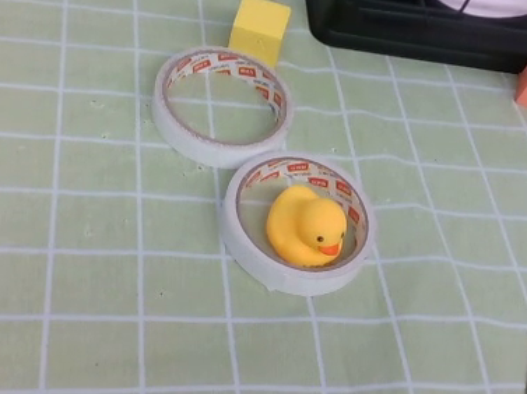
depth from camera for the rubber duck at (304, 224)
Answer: ~482 millimeters
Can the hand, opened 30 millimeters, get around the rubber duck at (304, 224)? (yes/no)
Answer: No
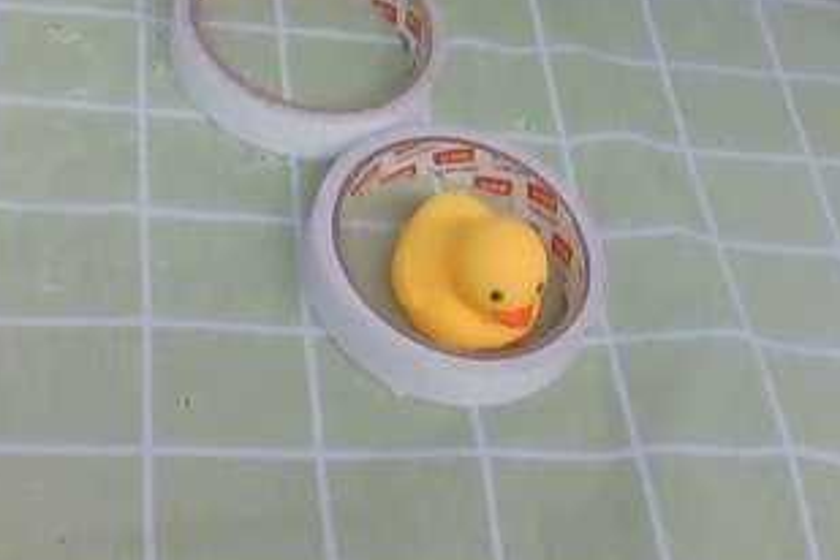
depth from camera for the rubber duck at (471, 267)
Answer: ~481 millimeters
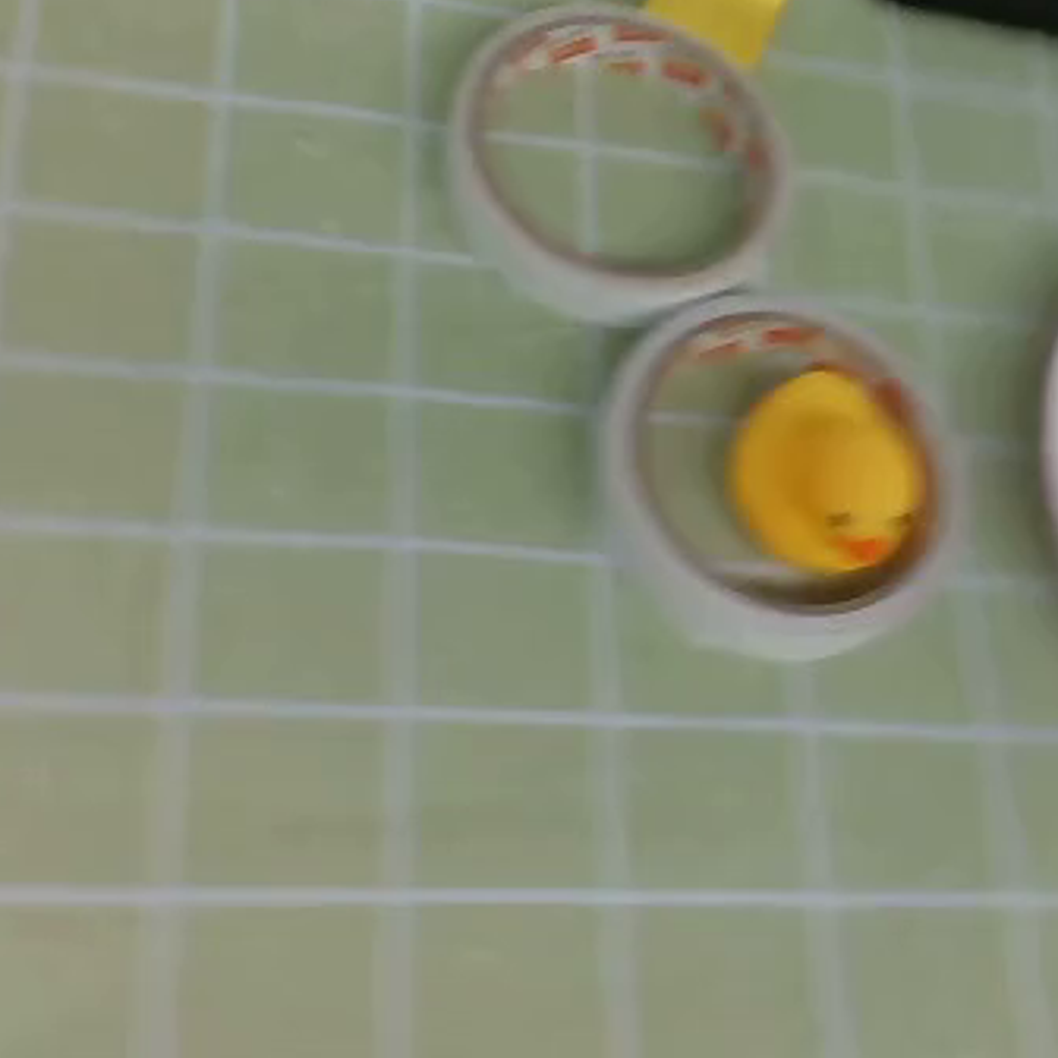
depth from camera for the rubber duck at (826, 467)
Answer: ~461 millimeters
